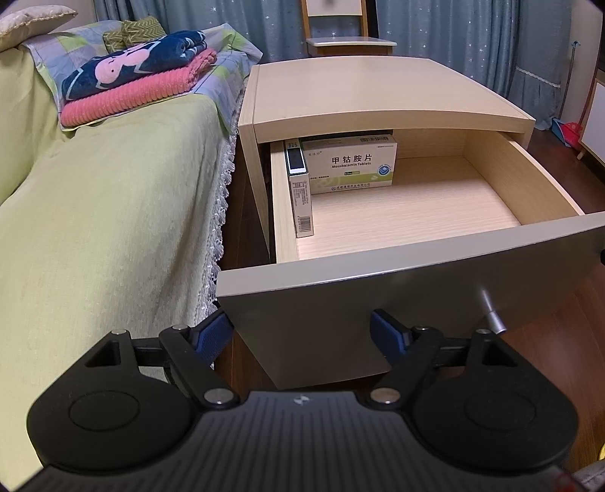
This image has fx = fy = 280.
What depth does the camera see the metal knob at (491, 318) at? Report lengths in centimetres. 15.5 cm.
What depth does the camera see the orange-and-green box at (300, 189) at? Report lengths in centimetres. 27.0 cm.
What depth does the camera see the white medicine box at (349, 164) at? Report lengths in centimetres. 34.2 cm.
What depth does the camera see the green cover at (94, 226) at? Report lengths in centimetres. 27.9 cm.
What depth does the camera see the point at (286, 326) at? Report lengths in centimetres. 13.8 cm.
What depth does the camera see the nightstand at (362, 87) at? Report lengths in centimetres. 32.2 cm.
